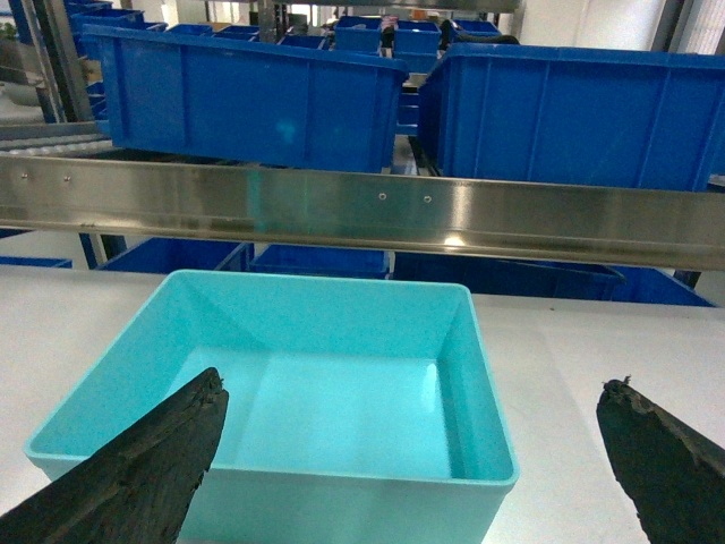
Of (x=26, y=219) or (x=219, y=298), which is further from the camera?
(x=26, y=219)

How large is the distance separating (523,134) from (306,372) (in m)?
0.371

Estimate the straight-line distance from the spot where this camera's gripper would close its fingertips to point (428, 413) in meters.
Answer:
0.366

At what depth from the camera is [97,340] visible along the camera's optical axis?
0.522 meters

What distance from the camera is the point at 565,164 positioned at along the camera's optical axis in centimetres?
53.9

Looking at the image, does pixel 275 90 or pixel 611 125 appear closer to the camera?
pixel 611 125

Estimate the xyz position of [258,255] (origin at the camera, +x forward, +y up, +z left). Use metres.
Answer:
(1.425, 0.083, 0.348)

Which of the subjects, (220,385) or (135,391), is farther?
(135,391)

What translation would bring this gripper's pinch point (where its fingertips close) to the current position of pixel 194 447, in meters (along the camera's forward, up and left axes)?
(-0.016, -0.008, 0.042)

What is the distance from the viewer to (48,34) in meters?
1.042

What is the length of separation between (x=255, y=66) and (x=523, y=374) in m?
0.542

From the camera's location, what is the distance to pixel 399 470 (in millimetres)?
391

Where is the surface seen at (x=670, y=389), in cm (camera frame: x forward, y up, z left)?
(50.0, -11.8, -33.0)

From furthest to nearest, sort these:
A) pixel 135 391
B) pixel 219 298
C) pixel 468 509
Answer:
pixel 219 298
pixel 135 391
pixel 468 509

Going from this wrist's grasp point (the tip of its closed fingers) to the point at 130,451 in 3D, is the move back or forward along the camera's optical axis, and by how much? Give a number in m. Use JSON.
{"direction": "back", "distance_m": 0.029}

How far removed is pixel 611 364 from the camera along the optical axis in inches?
20.94

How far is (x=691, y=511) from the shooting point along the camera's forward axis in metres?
0.075

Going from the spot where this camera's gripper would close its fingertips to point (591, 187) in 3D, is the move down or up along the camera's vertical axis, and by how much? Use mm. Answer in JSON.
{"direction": "up", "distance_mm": 134}

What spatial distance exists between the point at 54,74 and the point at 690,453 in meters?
1.374

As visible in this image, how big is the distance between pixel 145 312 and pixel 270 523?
219 mm

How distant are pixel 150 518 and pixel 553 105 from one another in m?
0.554

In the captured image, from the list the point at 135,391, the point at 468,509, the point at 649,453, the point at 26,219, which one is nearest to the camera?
the point at 649,453

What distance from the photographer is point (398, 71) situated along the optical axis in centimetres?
63.4

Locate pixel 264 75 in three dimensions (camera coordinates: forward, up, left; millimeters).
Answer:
(642, 293, 150)

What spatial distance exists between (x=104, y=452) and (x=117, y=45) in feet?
2.431

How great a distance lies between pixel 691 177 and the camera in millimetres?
530

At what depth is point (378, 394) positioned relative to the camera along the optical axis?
46.8 cm
